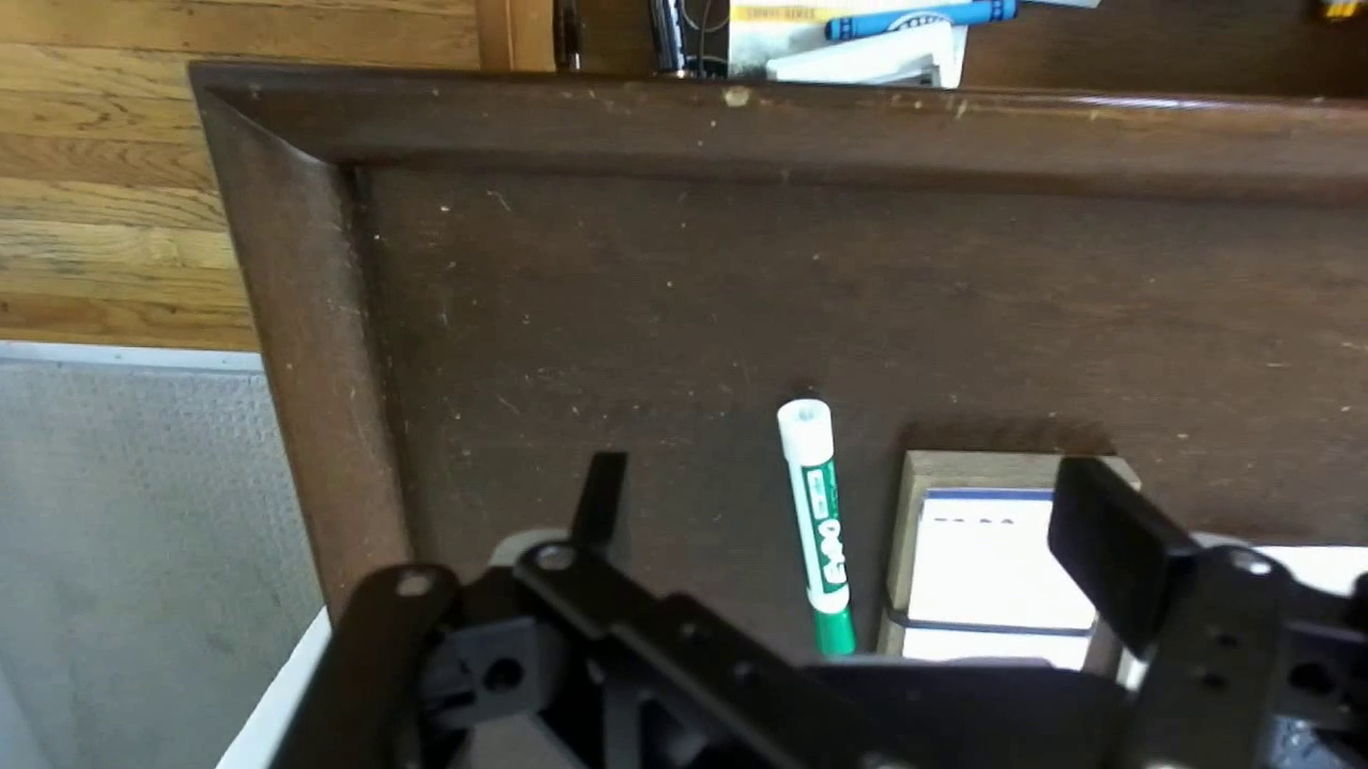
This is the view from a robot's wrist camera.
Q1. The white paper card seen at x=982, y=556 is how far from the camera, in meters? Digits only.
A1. 0.295

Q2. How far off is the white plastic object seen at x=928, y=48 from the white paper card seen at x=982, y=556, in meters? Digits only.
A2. 0.192

